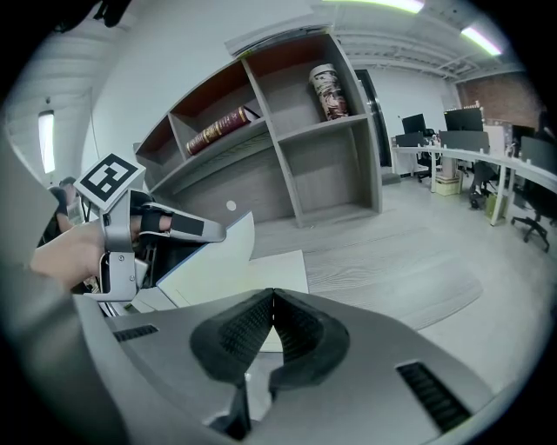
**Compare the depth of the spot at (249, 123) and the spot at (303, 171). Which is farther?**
spot at (303, 171)

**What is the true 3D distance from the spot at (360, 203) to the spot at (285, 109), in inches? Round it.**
17

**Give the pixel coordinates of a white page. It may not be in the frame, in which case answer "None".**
(265, 268)

